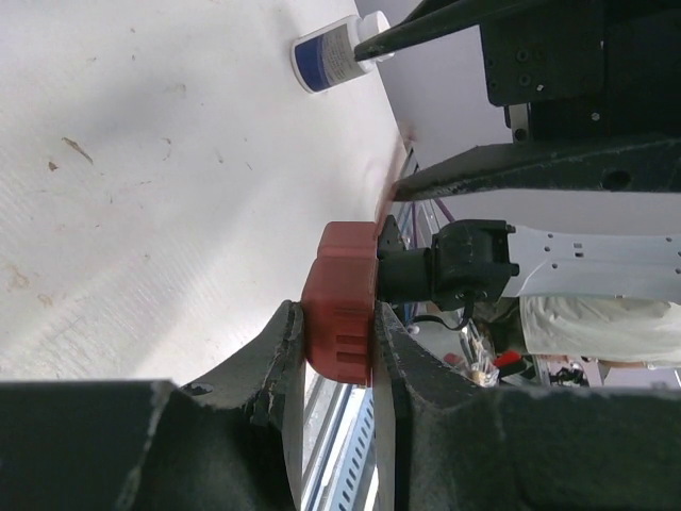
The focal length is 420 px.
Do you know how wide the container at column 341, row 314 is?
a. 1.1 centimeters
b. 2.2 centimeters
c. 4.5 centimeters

b. 2.2 centimeters

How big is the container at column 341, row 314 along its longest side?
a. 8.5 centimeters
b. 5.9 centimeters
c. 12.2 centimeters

b. 5.9 centimeters

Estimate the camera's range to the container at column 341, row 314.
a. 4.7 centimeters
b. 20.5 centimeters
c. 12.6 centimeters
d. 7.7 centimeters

c. 12.6 centimeters

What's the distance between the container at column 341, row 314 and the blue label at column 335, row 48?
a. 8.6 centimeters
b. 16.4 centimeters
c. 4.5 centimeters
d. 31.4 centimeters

d. 31.4 centimeters

